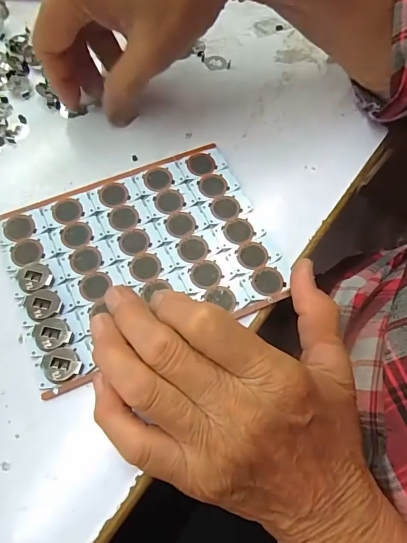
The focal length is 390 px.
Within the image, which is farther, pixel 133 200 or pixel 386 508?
pixel 133 200

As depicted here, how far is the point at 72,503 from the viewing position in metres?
0.171

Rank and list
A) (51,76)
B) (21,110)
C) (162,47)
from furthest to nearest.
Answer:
(21,110) > (51,76) > (162,47)

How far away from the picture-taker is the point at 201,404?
6.80 inches

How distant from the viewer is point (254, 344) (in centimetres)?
17.8

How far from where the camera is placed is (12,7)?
33.1 centimetres

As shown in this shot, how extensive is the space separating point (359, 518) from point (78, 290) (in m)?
0.183

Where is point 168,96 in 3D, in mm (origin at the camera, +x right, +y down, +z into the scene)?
(-26, -129, 290)

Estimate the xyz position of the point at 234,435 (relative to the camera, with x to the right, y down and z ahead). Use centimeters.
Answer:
(1.3, 7.2, 17.0)

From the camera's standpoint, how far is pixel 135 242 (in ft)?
0.763

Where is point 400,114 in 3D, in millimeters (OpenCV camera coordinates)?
(125, -100, 260)

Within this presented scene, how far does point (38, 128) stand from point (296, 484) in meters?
0.273

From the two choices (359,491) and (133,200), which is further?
(133,200)

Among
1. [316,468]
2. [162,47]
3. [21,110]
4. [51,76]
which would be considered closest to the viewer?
[316,468]

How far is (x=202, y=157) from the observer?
0.260 metres

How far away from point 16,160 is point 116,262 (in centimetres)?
10.8

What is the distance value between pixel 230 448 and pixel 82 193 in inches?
6.73

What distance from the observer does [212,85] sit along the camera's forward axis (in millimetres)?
301

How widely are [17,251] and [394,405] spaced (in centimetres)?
22.6

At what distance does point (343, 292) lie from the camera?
0.345m

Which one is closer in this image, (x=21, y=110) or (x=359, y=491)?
(x=359, y=491)

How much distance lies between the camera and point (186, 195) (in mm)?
248
